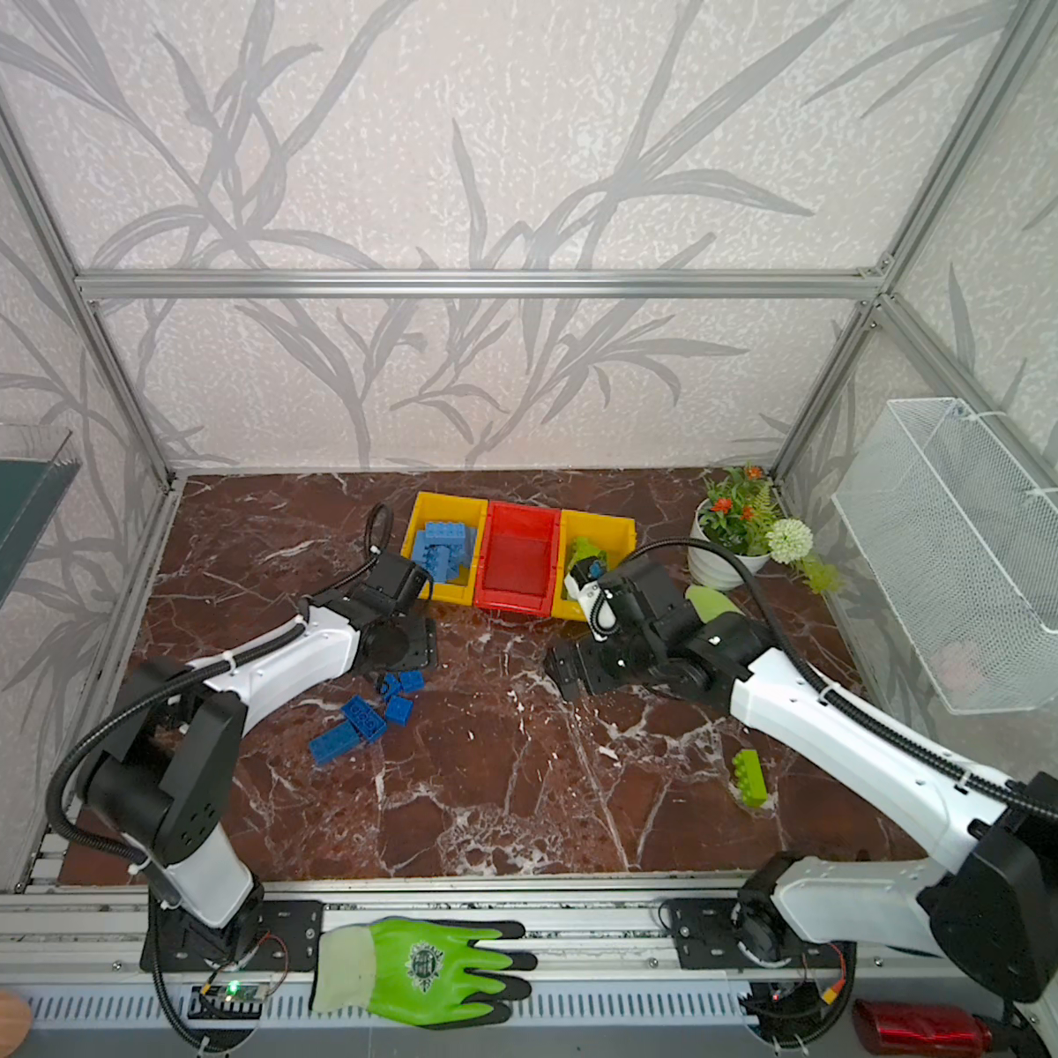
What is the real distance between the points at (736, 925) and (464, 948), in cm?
31.2
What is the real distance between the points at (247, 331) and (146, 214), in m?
0.206
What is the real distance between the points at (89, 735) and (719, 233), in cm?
98.1
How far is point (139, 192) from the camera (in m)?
0.874
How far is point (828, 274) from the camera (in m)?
0.961
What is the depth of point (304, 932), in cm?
74.6
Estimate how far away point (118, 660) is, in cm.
101.0
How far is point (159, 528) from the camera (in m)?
1.181
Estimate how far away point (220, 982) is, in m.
0.711
